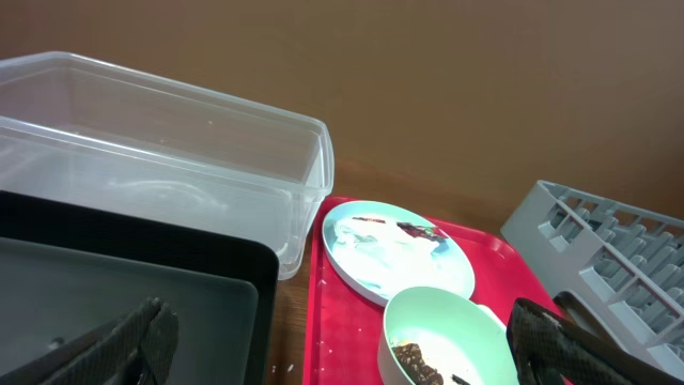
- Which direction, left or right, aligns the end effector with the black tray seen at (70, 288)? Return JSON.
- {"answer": "left"}
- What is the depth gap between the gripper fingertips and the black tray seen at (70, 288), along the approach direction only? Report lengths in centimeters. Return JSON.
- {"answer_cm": 13.0}
